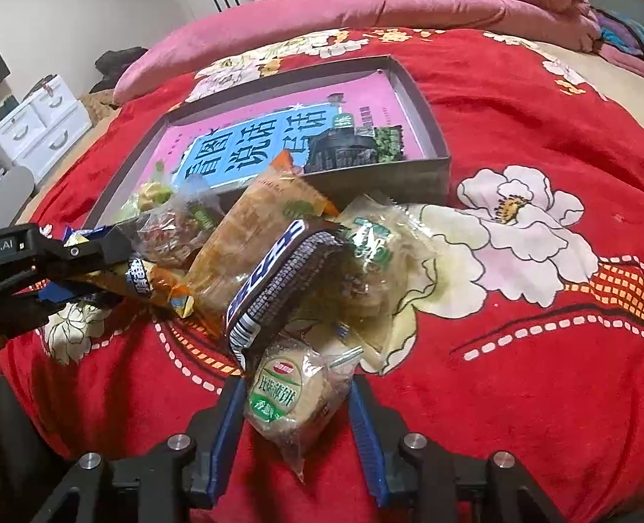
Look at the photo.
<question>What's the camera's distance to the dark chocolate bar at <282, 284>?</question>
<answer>~0.121 metres</answer>
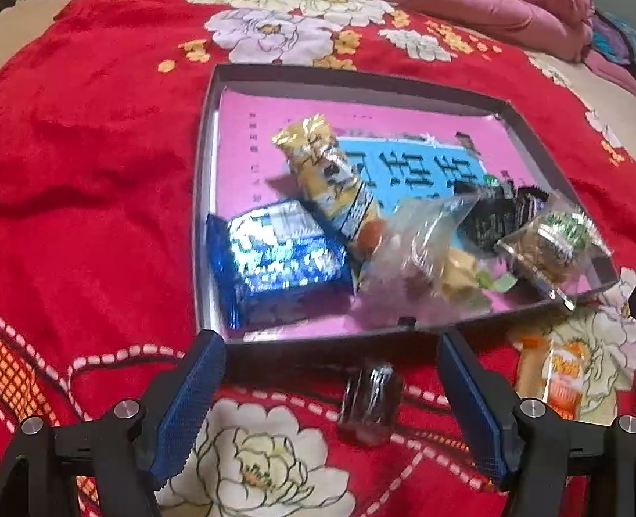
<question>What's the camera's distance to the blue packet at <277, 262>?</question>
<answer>~0.174 metres</answer>
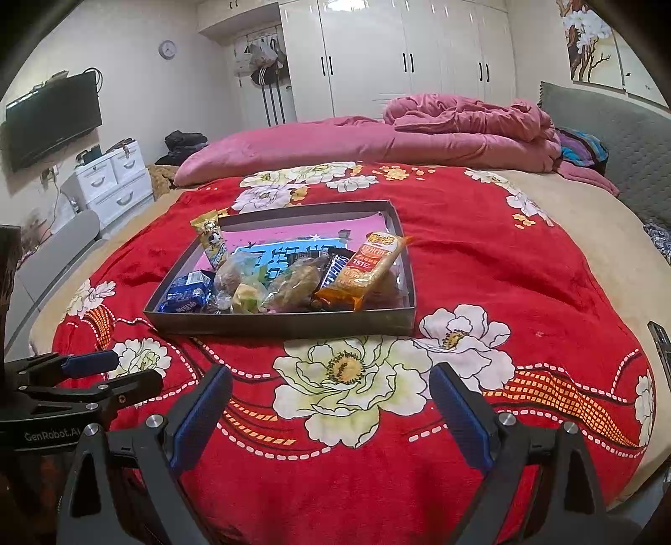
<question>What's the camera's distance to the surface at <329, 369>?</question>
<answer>~0.207 metres</answer>
